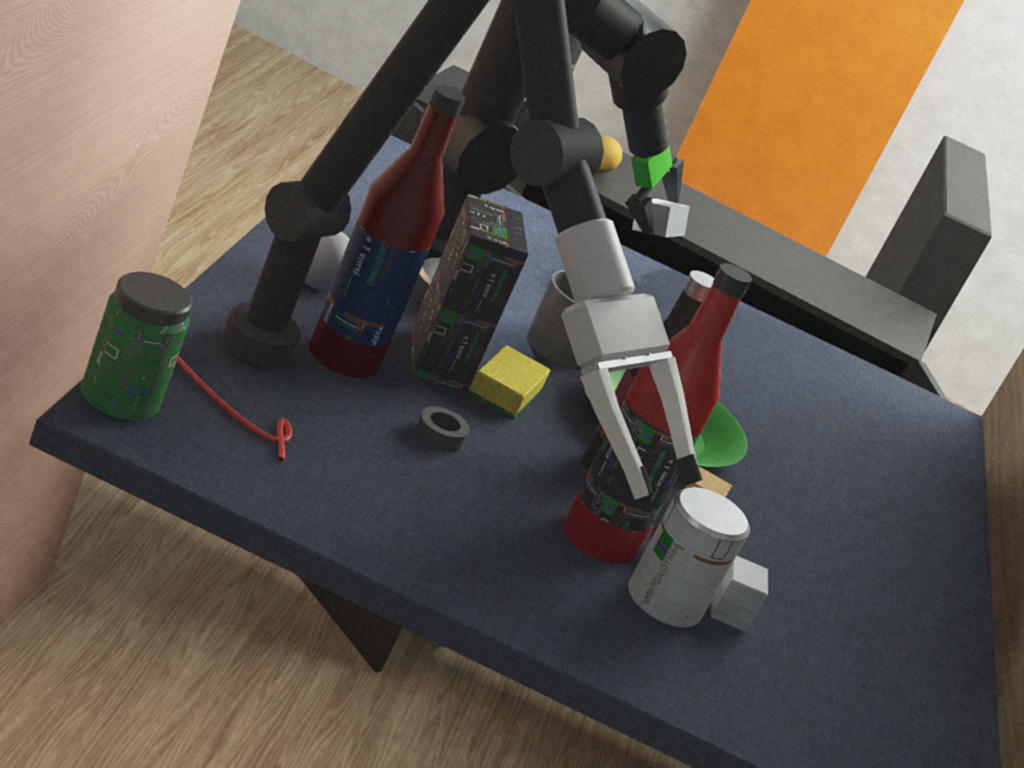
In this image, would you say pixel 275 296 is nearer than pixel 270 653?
Yes

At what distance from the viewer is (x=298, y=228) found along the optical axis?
62.21 inches

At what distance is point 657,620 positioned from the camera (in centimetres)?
154.9

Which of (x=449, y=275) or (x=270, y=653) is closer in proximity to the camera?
(x=449, y=275)

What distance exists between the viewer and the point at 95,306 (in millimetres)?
2280

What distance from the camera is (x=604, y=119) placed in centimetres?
481.1

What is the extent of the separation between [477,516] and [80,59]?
2.190ft

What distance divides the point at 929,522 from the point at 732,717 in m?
0.556

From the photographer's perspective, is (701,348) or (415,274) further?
(415,274)

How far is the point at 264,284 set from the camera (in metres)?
1.631

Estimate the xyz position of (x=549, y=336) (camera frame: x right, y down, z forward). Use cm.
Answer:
(4.1, -5.3, 190.2)

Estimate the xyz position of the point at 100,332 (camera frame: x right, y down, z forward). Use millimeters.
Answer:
(-351, -44, 1468)

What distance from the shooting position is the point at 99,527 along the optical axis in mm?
2860

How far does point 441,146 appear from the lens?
5.306 feet

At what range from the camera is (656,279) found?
2224mm

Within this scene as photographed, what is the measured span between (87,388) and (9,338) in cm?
56.7

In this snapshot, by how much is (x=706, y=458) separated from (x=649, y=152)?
0.441 metres
